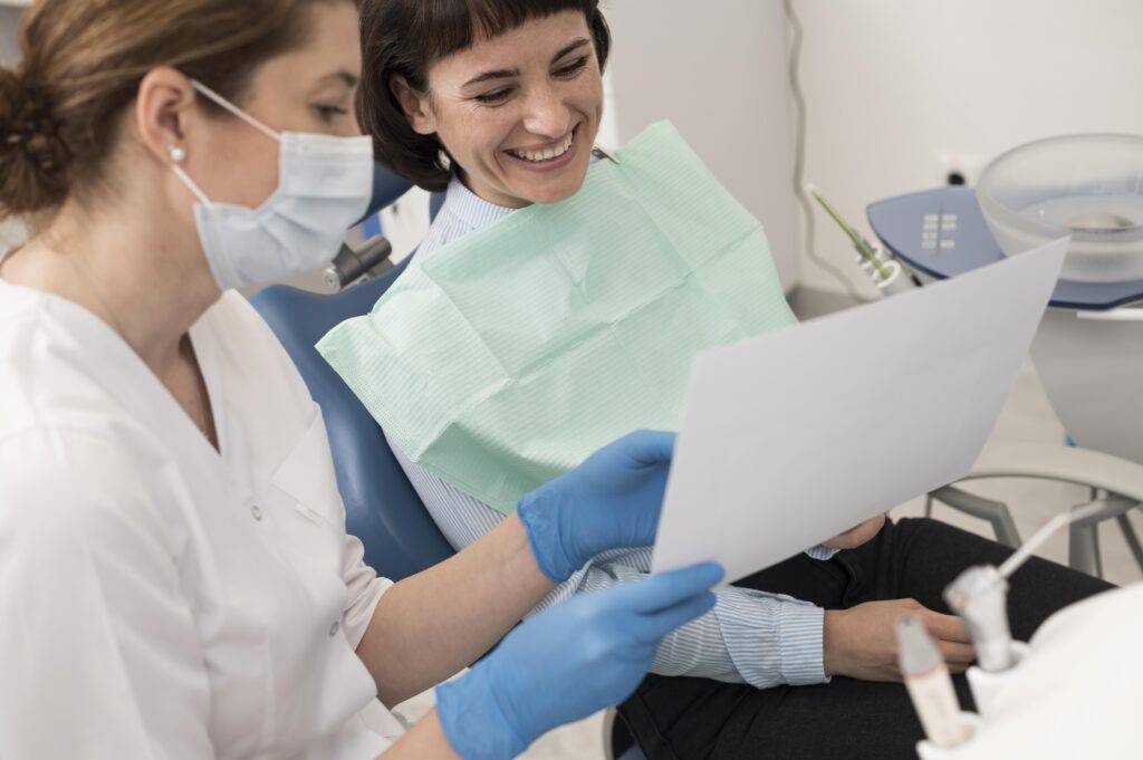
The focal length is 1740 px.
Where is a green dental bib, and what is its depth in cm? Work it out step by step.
Location: (562, 321)
Edges: (380, 421), (754, 219)
Size in the image = √((754 - 380)² + (421 - 219)²) = 425 px
Actual size ≈ 36.3 cm
Distance from the camera = focal length · actual size / size in the image = 1740 · 36.3 / 425 = 148.6 cm
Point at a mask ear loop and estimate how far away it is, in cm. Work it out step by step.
Location: (234, 109)
Edges: (191, 82), (280, 140)
Size in the image = √((280 - 191)² + (140 - 82)²) = 106 px
Actual size ≈ 6.7 cm
Distance from the camera = focal length · actual size / size in the image = 1740 · 6.7 / 106 = 110.0 cm
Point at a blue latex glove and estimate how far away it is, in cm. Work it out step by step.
Location: (567, 663)
Edges: (448, 737), (720, 569)
Size in the image = √((720 - 448)² + (737 - 569)²) = 320 px
Actual size ≈ 20.9 cm
Distance from the camera = focal length · actual size / size in the image = 1740 · 20.9 / 320 = 113.6 cm
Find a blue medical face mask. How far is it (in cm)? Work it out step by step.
Location: (288, 211)
Edges: (210, 265), (371, 143)
Size in the image = √((371 - 210)² + (265 - 143)²) = 202 px
Actual size ≈ 13.4 cm
Distance from the camera = focal length · actual size / size in the image = 1740 · 13.4 / 202 = 115.4 cm
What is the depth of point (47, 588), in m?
1.03
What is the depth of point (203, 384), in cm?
125.1
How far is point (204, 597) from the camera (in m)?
1.13
